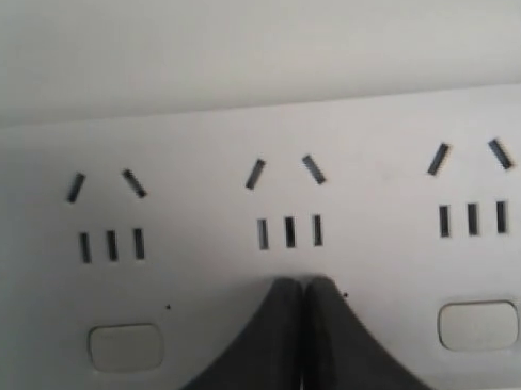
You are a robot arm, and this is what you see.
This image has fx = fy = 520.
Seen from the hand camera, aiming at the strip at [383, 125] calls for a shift up.
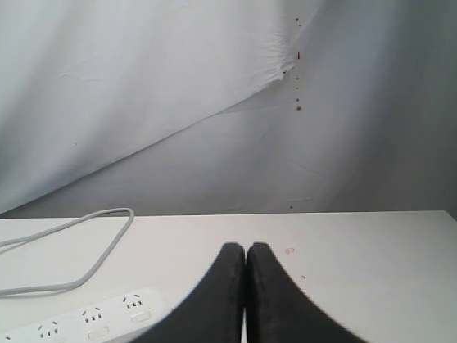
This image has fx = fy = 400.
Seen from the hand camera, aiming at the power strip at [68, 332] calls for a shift down.
